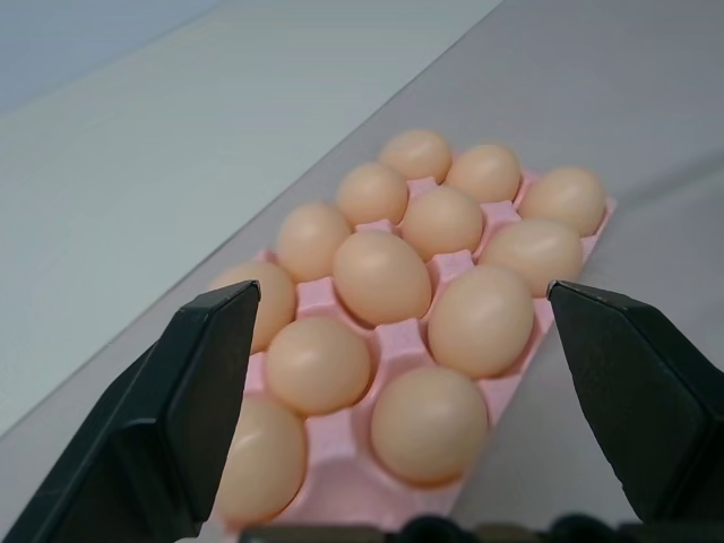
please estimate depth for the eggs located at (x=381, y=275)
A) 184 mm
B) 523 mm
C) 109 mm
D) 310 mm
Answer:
A
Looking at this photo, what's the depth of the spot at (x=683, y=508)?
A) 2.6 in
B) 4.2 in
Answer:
A
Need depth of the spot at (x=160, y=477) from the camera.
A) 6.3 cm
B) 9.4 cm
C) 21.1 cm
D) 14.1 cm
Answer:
A
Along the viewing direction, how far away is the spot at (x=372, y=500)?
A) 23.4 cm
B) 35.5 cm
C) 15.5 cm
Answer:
C
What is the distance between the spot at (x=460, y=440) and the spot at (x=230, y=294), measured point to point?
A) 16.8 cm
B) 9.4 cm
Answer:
B
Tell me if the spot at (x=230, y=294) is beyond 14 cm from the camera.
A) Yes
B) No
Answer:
B
